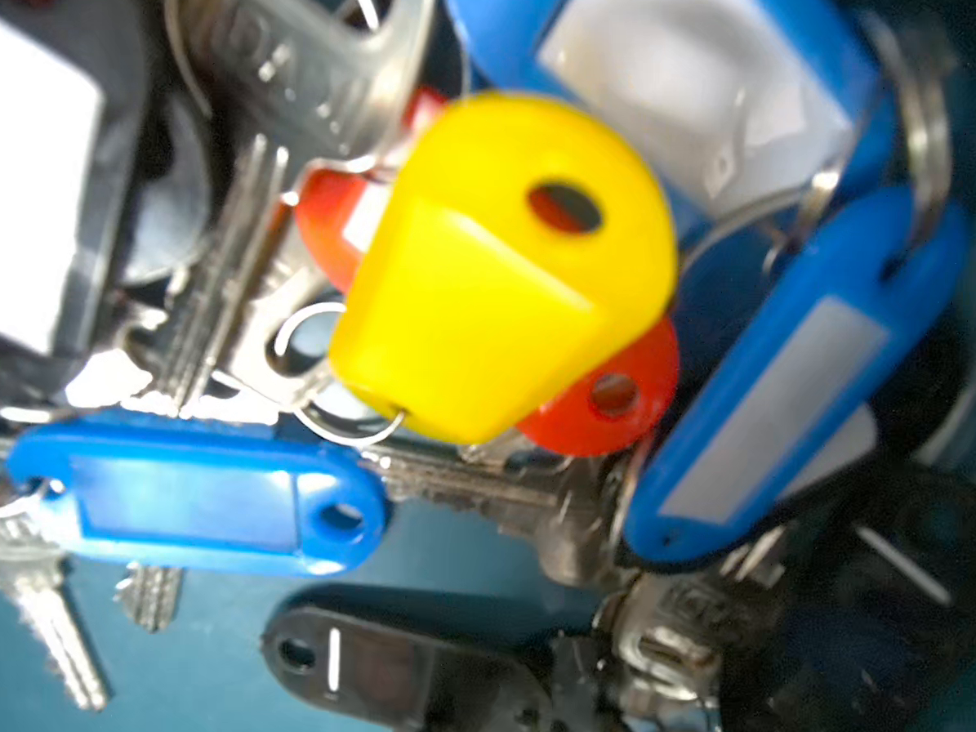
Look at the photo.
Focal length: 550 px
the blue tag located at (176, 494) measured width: 0.02 metres
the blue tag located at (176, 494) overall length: 0.05 metres
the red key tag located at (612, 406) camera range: 0.06 metres
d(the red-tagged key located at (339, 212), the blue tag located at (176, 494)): 0.04 metres
